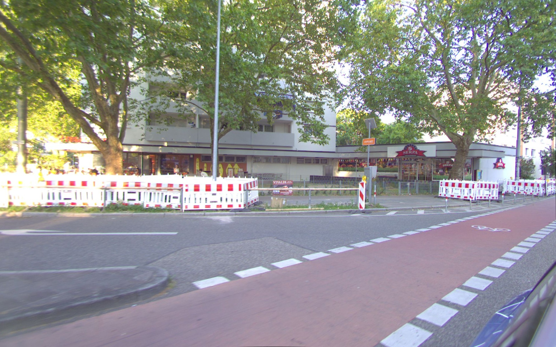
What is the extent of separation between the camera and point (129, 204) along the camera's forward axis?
1029 centimetres

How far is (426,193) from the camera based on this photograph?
19878 millimetres

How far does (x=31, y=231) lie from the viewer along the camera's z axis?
21.7 feet

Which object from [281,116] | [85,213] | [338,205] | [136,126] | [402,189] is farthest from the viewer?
[281,116]

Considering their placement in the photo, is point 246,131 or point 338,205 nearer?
point 338,205

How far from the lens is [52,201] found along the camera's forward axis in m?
10.1

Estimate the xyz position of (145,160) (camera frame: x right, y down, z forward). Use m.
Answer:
(-12.48, -0.90, 27.80)

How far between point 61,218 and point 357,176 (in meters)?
22.7

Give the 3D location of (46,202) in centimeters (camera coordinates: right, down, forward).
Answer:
(-799, 109, 1007)

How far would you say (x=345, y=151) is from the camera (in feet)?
102

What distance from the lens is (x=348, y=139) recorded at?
233 feet

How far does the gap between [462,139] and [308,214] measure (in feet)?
62.3

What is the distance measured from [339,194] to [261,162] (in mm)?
14860

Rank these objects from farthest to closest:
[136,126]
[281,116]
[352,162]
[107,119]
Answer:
[352,162] > [281,116] > [136,126] > [107,119]

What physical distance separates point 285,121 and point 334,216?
23898 mm

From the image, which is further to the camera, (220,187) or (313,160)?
(313,160)

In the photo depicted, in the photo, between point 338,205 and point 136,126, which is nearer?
point 338,205

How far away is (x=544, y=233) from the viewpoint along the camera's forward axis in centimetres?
719

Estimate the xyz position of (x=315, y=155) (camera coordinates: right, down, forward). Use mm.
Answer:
(4418, -1540, 30906)

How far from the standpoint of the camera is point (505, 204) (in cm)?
1467

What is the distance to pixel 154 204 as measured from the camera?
10214mm

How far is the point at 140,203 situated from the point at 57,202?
2817 mm

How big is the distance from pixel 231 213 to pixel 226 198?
398 cm
